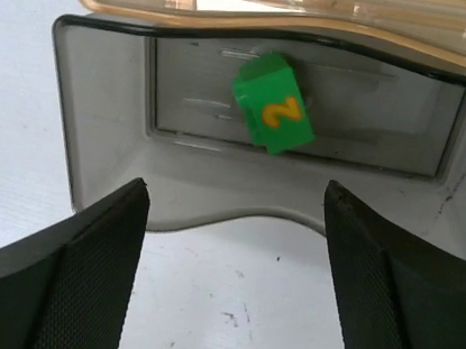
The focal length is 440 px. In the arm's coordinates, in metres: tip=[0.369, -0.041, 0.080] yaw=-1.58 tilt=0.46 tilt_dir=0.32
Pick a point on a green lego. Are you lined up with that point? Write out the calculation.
Green lego: at (266, 90)
Spot straight below the gripper: (252, 143)
Error right in the picture ≈ 0.006 m
Error up in the picture ≈ 0.023 m
Picture right, in the arm's axes = (cos(yaw), sin(yaw)) = (cos(-1.58), sin(-1.58)) = (-0.009, -1.000)
Picture up, in the arm's axes = (-sin(yaw), cos(yaw)) = (1.000, -0.009)
Move = error right × picture right + error up × picture up = 0.006 × (-0.009, -1.000) + 0.023 × (1.000, -0.009) = (0.023, -0.006) m
Target = tip + move = (0.369, -0.041) + (0.023, -0.006) = (0.392, -0.047) m
Length of the move = √(0.023² + (-0.006)²) = 0.024 m
Lined up (within 0.02 m)? 0.024 ≥ 0.02, so no
